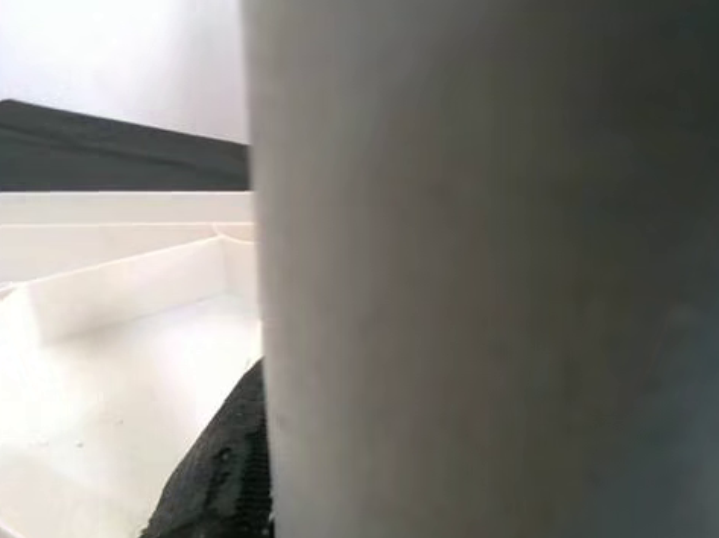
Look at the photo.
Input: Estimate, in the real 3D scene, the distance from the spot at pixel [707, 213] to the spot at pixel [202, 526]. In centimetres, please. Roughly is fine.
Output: 6cm.
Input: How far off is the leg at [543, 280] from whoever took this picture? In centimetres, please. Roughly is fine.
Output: 5cm.
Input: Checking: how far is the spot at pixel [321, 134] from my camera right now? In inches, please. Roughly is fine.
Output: 2in.
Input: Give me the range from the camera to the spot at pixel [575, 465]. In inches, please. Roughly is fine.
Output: 2in.
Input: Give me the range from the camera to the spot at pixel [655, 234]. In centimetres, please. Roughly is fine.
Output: 5cm.
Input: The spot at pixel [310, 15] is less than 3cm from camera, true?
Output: No.
